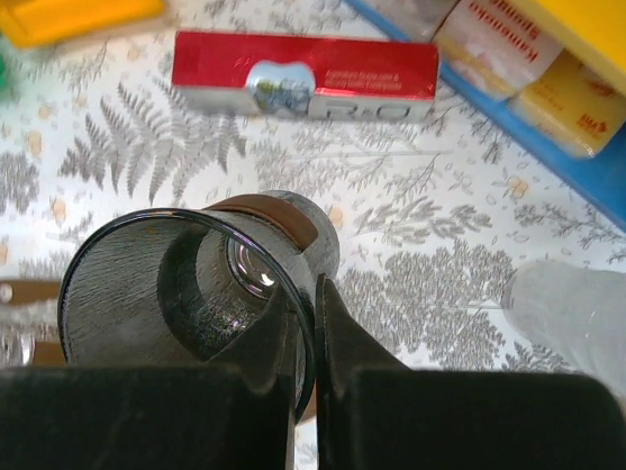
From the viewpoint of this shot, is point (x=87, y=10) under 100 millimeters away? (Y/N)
N.
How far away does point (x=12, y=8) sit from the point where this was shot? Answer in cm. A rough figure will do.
Roughly 31 centimeters.
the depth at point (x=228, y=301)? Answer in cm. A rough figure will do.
Roughly 19 centimeters.
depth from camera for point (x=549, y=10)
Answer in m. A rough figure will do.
Roughly 0.20 meters.
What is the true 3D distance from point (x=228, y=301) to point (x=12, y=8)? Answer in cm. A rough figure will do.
Roughly 29 centimeters.
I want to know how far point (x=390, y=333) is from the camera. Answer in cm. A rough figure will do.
Roughly 35 centimeters.
